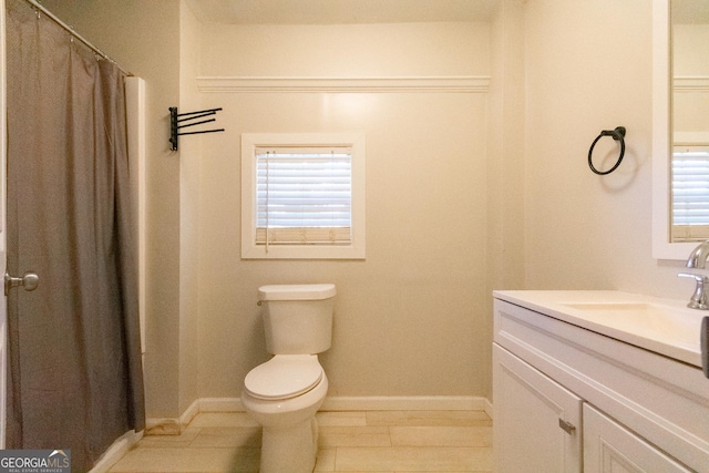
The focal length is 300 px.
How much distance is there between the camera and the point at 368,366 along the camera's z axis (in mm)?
1922

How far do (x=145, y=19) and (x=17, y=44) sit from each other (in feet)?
2.82

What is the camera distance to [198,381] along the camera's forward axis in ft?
6.24

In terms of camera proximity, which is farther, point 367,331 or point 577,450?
point 367,331

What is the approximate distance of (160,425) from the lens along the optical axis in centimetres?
167

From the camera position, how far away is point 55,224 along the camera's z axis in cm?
116

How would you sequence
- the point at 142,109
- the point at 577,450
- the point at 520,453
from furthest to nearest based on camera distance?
1. the point at 142,109
2. the point at 520,453
3. the point at 577,450

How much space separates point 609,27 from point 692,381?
1370mm

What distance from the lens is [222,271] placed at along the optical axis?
6.30ft

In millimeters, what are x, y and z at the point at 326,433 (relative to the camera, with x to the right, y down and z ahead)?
(-158, 1101, 1665)

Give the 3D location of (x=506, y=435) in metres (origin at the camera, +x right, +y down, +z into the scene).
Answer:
(0.54, 0.70, 1.05)

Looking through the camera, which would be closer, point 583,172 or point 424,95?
point 583,172

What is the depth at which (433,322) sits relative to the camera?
1.92 meters

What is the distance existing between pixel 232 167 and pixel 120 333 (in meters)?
1.09

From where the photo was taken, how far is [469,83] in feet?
6.20

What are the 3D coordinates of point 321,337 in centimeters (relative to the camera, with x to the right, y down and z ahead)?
(-19, 58, 173)

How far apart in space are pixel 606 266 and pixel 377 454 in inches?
53.8

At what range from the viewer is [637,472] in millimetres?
614

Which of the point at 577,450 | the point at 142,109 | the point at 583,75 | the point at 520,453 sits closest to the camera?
the point at 577,450

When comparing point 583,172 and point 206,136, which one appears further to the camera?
point 206,136

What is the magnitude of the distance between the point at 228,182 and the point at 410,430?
1.86 meters

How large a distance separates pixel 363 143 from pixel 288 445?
1.66 m

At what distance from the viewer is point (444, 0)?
1.75m
